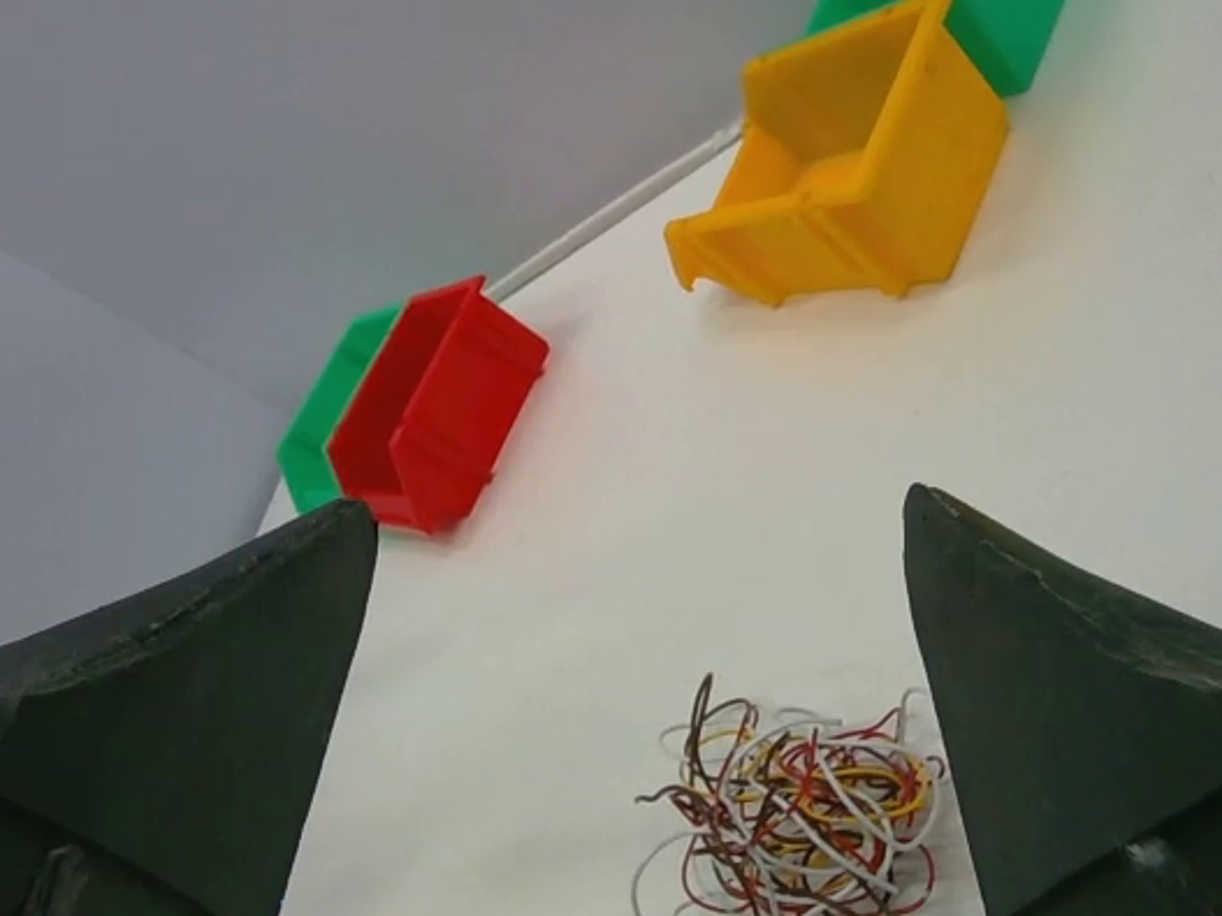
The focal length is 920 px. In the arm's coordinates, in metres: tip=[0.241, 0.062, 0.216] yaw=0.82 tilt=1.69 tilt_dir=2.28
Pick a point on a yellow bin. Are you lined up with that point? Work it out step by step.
Yellow bin: at (866, 158)
Where the gripper would land if lowered straight down: (1154, 880)
Error right in the picture: about 0.021 m (as if seen from straight overhead; perspective puts the point's pixel left of the landing spot)
Error up in the picture: about 0.260 m
Picture right, in the arm's axes = (cos(yaw), sin(yaw)) = (cos(0.82), sin(0.82)) = (0.682, 0.731)
Picture up, in the arm's axes = (-sin(yaw), cos(yaw)) = (-0.731, 0.682)
Move = error right * picture right + error up * picture up = 0.021 * (0.682, 0.731) + 0.260 * (-0.731, 0.682) = (-0.176, 0.193) m
Goal = tip + move = (0.241, 0.062) + (-0.176, 0.193) = (0.065, 0.255) m
Length of the move = sqrt((-0.176)^2 + 0.193^2) = 0.261 m
Lined up (within 0.02 m)? 0.261 >= 0.02, so no
